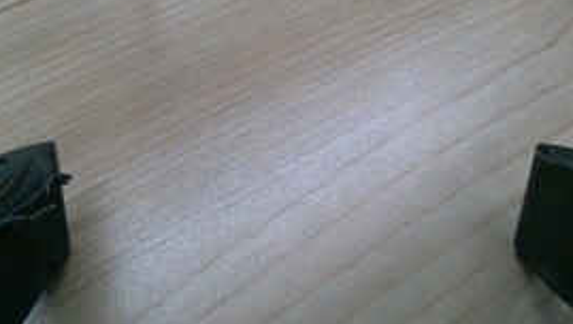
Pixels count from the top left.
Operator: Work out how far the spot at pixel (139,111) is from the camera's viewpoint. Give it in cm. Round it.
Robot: 11 cm
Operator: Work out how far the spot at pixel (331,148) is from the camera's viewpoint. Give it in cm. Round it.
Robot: 11 cm
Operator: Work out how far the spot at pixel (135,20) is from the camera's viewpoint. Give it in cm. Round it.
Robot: 12 cm
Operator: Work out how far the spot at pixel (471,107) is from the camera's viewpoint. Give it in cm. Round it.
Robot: 11 cm
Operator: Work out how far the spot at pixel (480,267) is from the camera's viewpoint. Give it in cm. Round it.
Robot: 10 cm
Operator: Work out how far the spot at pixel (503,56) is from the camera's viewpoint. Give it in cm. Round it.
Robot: 12 cm
